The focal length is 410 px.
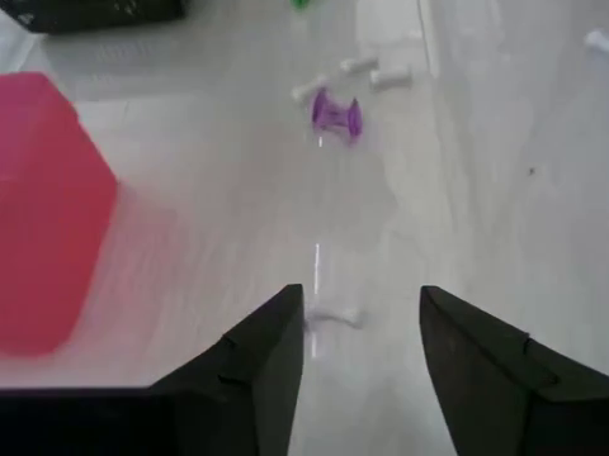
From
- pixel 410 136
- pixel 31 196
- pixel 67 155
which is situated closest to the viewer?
pixel 31 196

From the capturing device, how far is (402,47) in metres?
0.257

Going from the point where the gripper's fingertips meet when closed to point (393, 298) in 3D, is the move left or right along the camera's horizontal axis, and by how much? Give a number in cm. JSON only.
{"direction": "right", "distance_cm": 2.4}

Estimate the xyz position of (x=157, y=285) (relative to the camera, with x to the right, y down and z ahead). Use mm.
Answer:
(-73, 29, 208)

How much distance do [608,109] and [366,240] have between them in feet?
0.481

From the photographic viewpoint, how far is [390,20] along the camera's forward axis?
272mm

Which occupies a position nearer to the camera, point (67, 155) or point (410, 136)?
point (67, 155)

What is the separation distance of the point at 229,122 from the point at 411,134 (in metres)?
0.110

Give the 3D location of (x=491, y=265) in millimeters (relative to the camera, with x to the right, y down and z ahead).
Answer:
(84, 17, 179)

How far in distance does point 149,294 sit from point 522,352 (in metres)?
0.180

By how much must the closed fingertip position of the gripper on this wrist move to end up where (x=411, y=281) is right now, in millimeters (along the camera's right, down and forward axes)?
(33, 4, 74)

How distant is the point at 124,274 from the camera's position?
0.704 feet

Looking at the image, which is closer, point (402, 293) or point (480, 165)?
point (402, 293)

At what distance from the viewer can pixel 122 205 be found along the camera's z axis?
0.778 ft

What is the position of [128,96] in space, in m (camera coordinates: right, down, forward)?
(-0.118, -0.089, 0.283)

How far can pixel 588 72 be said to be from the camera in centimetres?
22.0

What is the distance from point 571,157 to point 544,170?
1.6 centimetres

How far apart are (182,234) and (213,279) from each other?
3.4 cm

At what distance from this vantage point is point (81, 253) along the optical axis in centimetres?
20.9

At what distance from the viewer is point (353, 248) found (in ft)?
0.644

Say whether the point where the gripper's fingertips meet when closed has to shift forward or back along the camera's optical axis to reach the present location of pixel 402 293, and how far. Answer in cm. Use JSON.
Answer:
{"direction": "forward", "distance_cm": 7.2}

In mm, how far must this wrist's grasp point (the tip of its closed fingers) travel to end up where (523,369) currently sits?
50

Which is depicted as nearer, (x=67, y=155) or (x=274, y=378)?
(x=274, y=378)

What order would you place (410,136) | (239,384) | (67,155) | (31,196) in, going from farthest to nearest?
(410,136) → (67,155) → (31,196) → (239,384)

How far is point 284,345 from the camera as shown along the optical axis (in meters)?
0.077

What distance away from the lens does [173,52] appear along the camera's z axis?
29.8 centimetres

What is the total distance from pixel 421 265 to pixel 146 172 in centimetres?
16.6
